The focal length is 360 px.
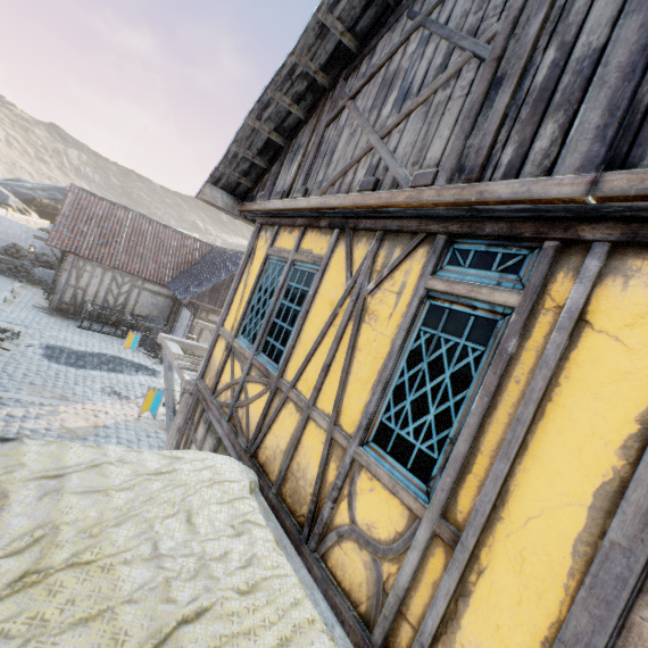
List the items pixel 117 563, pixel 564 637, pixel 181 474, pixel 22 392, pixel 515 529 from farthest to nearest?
pixel 22 392 → pixel 181 474 → pixel 117 563 → pixel 515 529 → pixel 564 637

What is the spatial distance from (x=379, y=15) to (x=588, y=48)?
2793mm

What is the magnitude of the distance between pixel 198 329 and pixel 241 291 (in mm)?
11816

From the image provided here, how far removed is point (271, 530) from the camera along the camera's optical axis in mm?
3027

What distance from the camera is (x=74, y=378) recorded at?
11.1 metres

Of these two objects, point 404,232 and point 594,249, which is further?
point 404,232

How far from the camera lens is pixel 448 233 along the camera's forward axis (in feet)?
9.08

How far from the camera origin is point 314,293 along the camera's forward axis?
13.1 ft

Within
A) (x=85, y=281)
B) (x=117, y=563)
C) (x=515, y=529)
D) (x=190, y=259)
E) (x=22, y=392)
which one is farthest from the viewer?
(x=190, y=259)

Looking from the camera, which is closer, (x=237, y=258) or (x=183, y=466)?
(x=183, y=466)

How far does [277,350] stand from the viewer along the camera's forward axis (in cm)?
429

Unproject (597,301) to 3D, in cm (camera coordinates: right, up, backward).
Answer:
(141, 11, -193)

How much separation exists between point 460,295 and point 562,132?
1048mm

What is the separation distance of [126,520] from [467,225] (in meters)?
3.11

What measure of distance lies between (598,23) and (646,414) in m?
2.13

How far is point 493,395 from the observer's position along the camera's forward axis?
2.18 meters

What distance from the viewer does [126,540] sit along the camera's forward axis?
2.23 m

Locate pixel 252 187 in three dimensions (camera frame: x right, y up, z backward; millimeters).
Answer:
(-1146, 2187, -5811)

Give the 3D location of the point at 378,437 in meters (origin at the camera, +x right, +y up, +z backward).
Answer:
(0.40, -0.86, -2.76)

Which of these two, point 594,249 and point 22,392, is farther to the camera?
point 22,392

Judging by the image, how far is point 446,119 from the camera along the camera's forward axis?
2836 millimetres

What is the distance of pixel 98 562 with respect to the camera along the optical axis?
2.00 metres

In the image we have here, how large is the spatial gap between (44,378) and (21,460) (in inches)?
391
